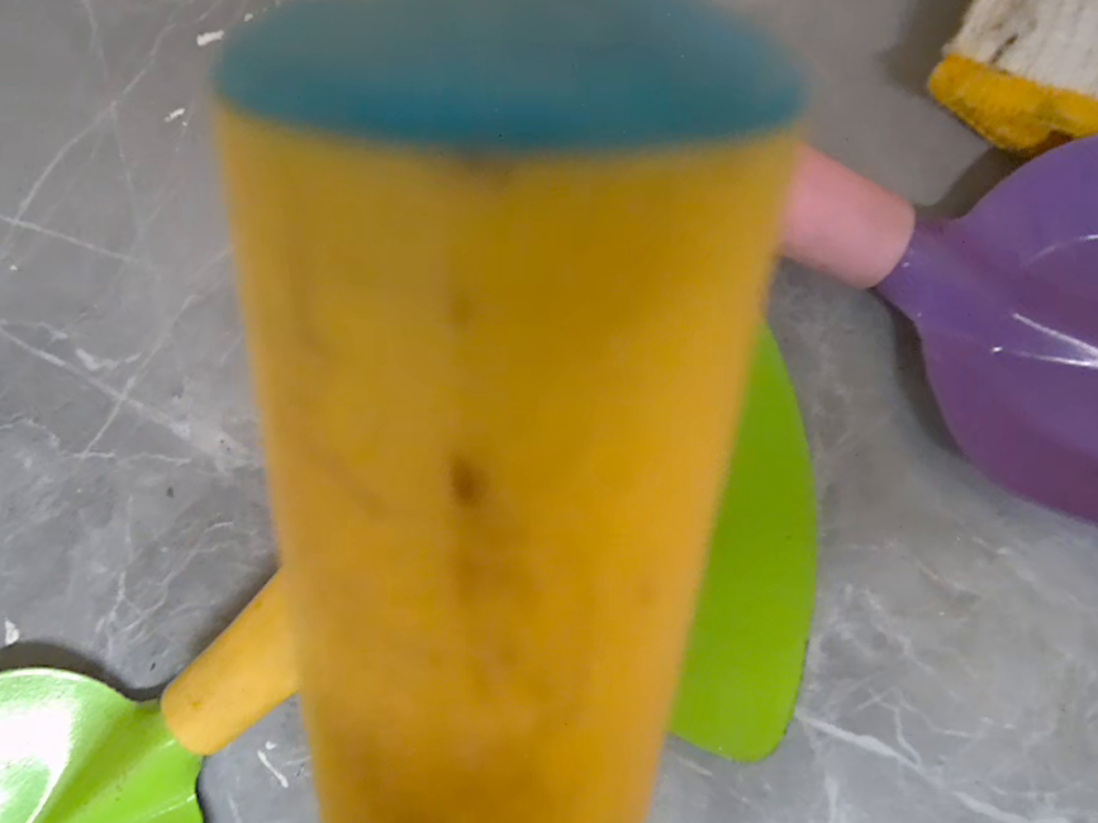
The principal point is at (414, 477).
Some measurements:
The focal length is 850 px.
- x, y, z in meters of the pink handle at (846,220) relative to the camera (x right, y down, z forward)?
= 0.074, -0.044, 0.157
